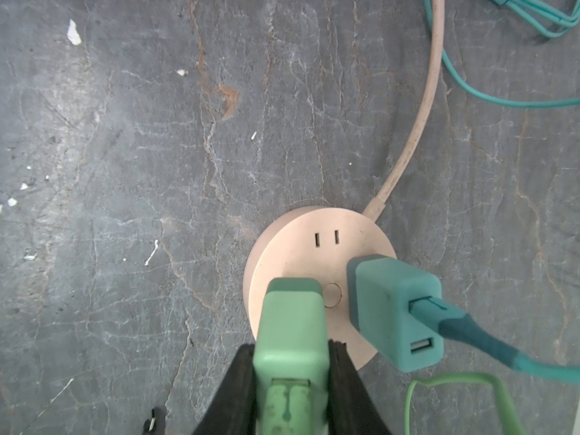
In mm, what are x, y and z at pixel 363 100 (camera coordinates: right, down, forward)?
(53, -80, 178)

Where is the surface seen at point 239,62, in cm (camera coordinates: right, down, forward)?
(-3.2, -9.1, 15.2)

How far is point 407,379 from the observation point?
8.08 inches

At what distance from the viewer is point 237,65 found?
5.98 inches

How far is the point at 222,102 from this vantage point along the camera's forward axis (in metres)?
0.151

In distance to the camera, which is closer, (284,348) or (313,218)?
(284,348)

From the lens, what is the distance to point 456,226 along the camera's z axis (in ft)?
0.690

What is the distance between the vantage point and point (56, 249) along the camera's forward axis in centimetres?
13.1

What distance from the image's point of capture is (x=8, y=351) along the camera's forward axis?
12.8cm

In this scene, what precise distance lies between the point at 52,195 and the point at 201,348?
11.7 centimetres

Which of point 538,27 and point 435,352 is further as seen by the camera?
point 538,27

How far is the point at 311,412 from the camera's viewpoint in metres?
0.069

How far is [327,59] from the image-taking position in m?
0.168

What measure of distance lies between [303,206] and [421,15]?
167 mm

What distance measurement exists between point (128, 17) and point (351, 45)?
13.9 cm

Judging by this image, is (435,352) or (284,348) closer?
(284,348)

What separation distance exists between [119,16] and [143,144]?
0.066 meters

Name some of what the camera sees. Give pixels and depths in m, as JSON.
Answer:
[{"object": "light green plug", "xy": [289, 327], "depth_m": 0.087}, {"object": "round pink socket hub", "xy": [310, 241], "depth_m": 0.142}, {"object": "teal charger", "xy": [392, 309], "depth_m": 0.110}]
